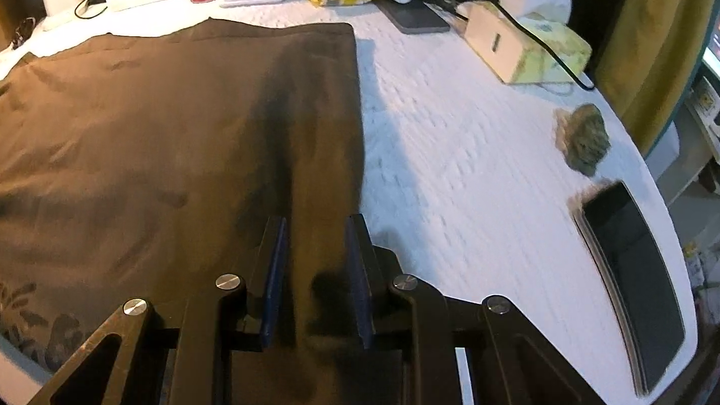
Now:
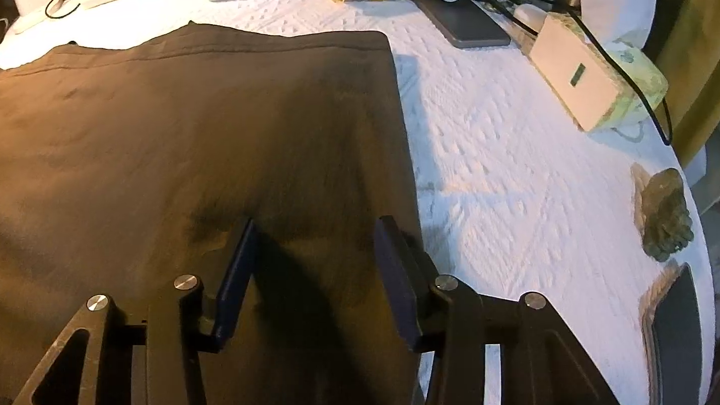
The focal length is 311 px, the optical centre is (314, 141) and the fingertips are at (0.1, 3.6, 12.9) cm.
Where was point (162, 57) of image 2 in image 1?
[191, 40]
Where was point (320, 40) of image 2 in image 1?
[303, 29]
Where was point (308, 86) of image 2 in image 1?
[292, 62]
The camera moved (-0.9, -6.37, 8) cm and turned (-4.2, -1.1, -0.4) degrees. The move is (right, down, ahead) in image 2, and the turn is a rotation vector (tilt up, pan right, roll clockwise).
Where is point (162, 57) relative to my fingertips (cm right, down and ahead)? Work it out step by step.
Same point in image 1: (191, 40)
Lens distortion: too large to triangulate
Depth ~ 21.1 cm
Right of the camera ~ -11.6 cm
Down from the camera ~ -6.4 cm
Offset = (right, down, depth) - fingertips = (-11.6, -6.4, 21.1) - (0.1, 3.6, 12.9) = (-11.7, -10.0, 8.2) cm
Would closing now pinch that exact spot? no
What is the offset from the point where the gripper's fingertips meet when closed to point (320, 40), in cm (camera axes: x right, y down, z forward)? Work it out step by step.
Same point in image 1: (303, 29)
Lens distortion: too large to triangulate
Depth ~ 21.2 cm
Right of the camera ~ 0.4 cm
Down from the camera ~ -7.1 cm
Offset = (right, down, depth) - fingertips = (0.4, -7.1, 21.2) - (0.1, 3.6, 12.9) = (0.3, -10.7, 8.3) cm
Would closing now pinch that exact spot? no
